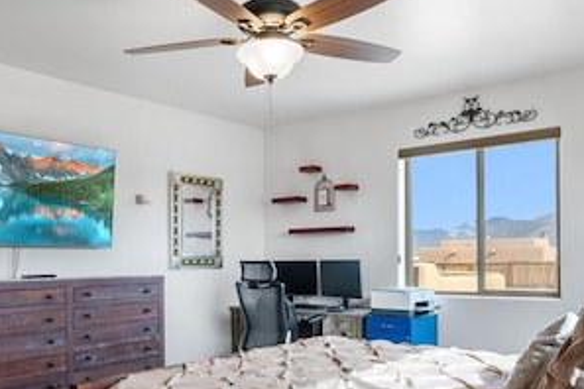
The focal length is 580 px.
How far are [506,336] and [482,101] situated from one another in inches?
70.7

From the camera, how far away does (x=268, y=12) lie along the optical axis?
263 cm

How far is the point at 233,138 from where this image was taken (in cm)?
561

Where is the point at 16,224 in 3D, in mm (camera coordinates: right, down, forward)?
(-1826, 206, 3692)

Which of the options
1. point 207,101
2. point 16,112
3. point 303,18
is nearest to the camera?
point 303,18

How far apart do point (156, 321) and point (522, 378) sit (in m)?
2.98

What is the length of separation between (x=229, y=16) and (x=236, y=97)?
2297 mm

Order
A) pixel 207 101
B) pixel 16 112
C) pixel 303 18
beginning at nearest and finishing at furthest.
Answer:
pixel 303 18 → pixel 16 112 → pixel 207 101

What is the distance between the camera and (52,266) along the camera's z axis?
13.0 feet

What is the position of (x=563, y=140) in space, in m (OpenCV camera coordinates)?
(1.89, -0.35, 4.33)

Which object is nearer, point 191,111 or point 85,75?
point 85,75

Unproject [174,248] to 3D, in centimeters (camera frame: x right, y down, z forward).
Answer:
(-103, 48, 490)

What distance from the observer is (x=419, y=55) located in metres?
3.94

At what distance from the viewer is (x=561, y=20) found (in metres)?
3.45

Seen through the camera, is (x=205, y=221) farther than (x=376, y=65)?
Yes

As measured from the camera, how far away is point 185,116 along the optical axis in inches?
203

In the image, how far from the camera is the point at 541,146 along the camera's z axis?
4511 mm

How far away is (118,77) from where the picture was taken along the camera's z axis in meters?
4.20

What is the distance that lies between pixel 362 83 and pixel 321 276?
1.69 metres

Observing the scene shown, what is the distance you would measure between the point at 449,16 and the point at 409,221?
212 centimetres

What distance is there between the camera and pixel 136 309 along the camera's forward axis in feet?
12.7

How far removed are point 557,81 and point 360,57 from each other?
6.83 ft
